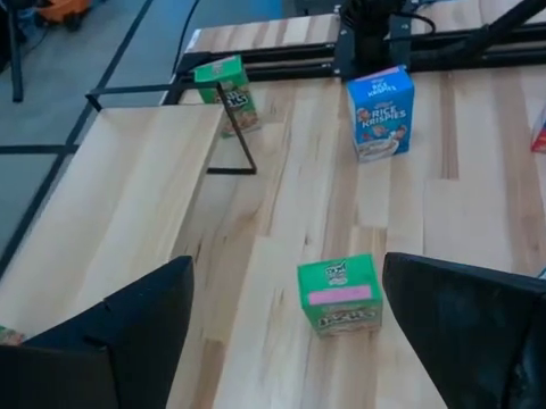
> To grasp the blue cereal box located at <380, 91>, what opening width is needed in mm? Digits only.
73
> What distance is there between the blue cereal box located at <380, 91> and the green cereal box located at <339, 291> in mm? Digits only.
259
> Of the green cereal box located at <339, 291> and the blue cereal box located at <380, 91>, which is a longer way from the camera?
blue cereal box
